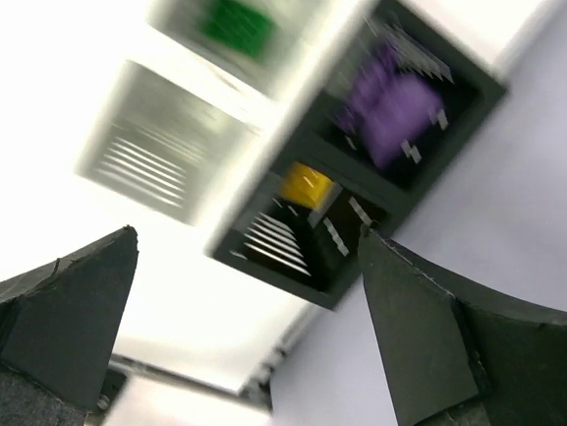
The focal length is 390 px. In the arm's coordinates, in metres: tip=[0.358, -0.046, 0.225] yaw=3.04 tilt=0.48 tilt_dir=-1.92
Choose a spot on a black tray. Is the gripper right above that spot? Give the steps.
Black tray: at (316, 293)
Where the gripper would land: (234, 162)
Error right in the picture ≈ 0.054 m
Error up in the picture ≈ -0.100 m
Picture right, in the arm's axes = (cos(yaw), sin(yaw)) = (cos(3.04), sin(3.04)) = (-0.995, 0.101)
Picture up, in the arm's axes = (-sin(yaw), cos(yaw)) = (-0.101, -0.995)
Move = error right * picture right + error up * picture up = 0.054 * (-0.995, 0.101) + (-0.100) * (-0.101, -0.995) = (-0.044, 0.105) m
Goal = tip + move = (0.358, -0.046) + (-0.044, 0.105) = (0.314, 0.059) m
Distance to move = sqrt((-0.044)^2 + 0.105^2) = 0.114 m
Lined up (within 0.02 m)? 0.114 >= 0.02, so no
